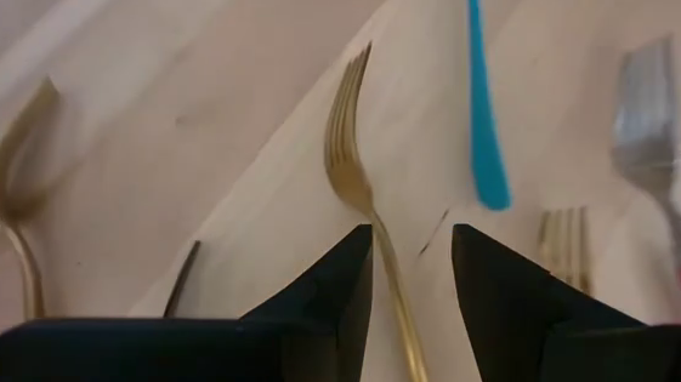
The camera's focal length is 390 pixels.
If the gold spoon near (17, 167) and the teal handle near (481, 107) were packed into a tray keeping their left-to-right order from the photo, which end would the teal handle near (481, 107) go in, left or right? right
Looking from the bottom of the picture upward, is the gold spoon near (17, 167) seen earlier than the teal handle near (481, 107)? yes
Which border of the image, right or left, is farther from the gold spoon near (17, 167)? right
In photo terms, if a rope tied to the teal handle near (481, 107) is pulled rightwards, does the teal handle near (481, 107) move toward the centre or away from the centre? away from the centre
